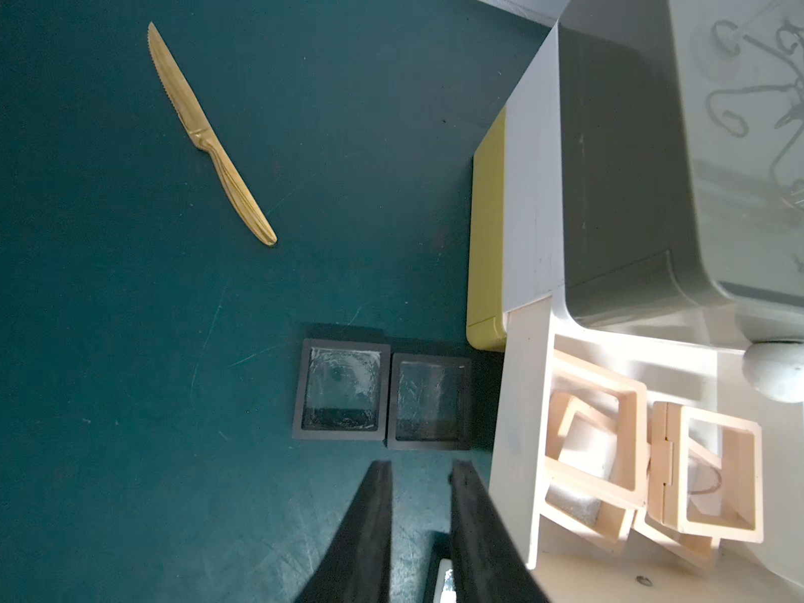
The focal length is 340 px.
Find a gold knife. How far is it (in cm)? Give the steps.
Pixel: (182, 97)
Edge pixels: (148, 40), (266, 245)
Size in the image = √((266 − 148)² + (245 − 40)²) = 237 px
Physical size ≈ 20.6 cm
Distance = focal length × physical size ÷ size in the image = 340 × 20.6 ÷ 237 = 29.6 cm
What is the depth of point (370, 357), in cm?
27.5
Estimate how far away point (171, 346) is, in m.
0.252
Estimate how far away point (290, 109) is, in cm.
31.5
